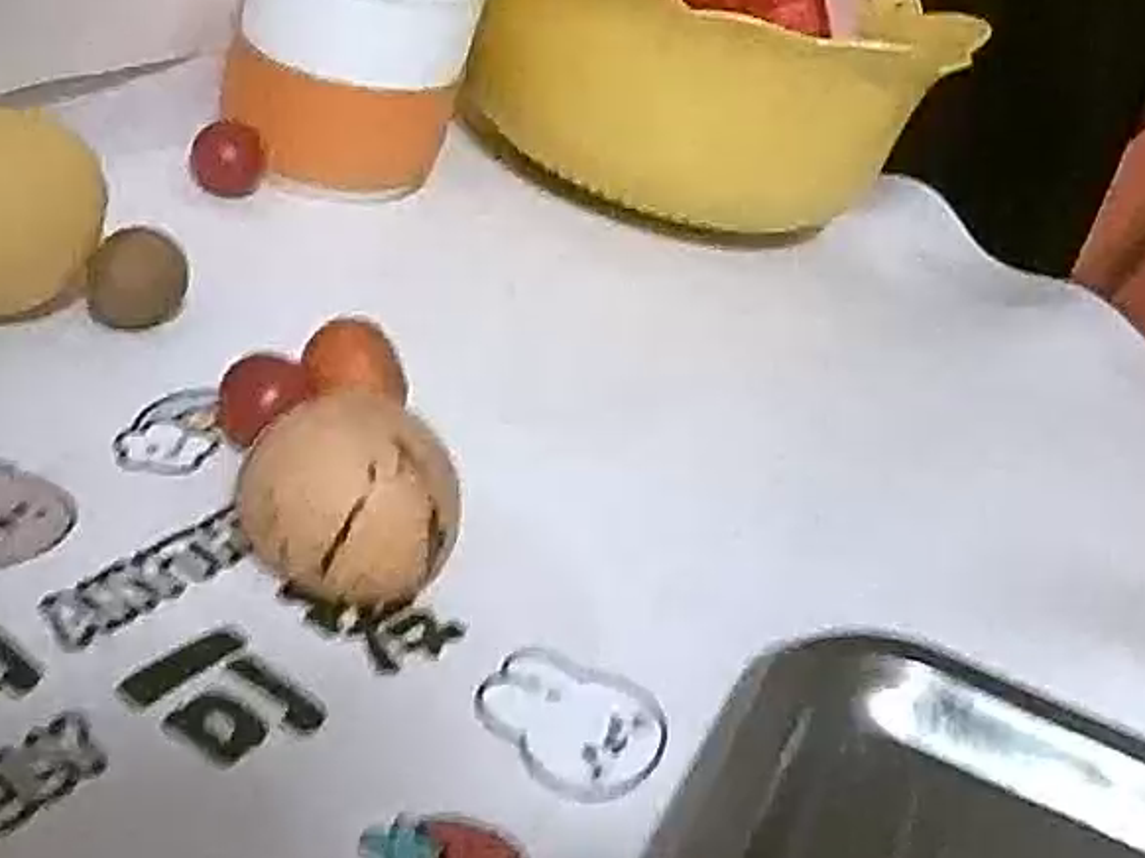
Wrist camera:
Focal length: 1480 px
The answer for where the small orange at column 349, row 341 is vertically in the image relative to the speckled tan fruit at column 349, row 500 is up.
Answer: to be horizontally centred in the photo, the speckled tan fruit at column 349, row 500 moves right.
